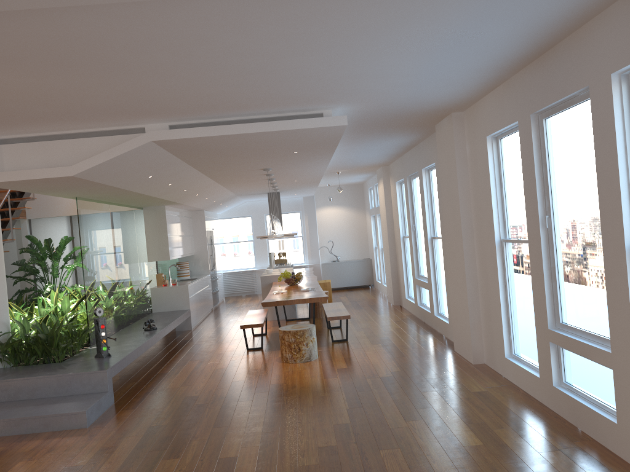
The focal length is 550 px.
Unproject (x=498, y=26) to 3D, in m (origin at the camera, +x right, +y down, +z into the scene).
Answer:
(1.10, -1.26, 3.28)

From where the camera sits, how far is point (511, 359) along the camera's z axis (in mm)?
5148

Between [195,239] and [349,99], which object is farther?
[195,239]

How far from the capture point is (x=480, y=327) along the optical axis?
5.85m

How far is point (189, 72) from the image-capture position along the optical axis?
3650mm

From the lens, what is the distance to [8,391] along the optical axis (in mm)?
5431

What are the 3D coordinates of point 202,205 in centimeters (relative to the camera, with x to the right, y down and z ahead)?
(-233, -63, 1124)

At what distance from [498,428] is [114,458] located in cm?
289

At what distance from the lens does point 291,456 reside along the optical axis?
385cm

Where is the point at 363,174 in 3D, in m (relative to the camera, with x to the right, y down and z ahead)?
(1.04, -1.33, 11.76)

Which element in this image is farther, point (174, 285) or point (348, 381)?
point (174, 285)

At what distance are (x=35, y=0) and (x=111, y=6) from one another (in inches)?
14.6

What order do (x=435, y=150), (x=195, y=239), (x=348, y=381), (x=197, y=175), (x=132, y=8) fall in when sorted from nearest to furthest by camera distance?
1. (x=132, y=8)
2. (x=348, y=381)
3. (x=435, y=150)
4. (x=197, y=175)
5. (x=195, y=239)

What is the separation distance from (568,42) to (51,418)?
5111 millimetres

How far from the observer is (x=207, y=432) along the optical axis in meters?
4.48

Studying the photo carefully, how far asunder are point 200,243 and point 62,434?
7683mm

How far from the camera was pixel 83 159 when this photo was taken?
5.08 meters

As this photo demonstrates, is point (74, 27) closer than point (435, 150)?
Yes

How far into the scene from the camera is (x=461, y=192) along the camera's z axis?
5.83m

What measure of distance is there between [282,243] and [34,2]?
42.1 ft

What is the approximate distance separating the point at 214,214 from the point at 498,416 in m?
10.5

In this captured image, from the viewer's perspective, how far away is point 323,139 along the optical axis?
5.74 m

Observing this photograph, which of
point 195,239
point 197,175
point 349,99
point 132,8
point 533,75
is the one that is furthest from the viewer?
point 195,239
